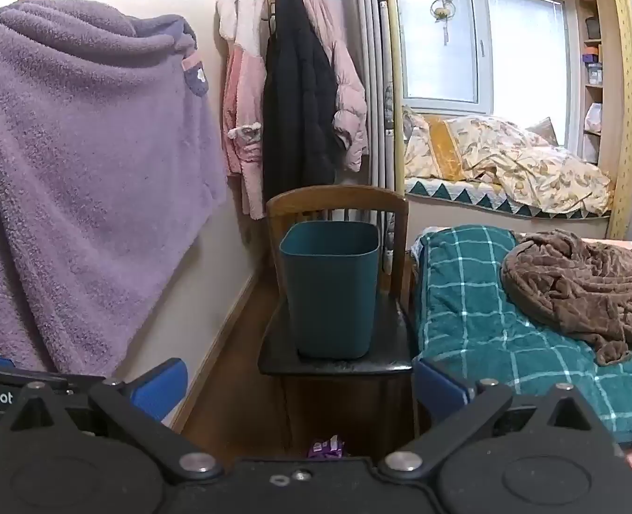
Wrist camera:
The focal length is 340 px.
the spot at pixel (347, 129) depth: 148.5 cm
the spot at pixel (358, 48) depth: 156.2 cm
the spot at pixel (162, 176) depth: 87.3 cm
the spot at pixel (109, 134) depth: 64.0 cm
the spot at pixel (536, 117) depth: 230.6 cm
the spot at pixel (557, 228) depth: 192.0 cm
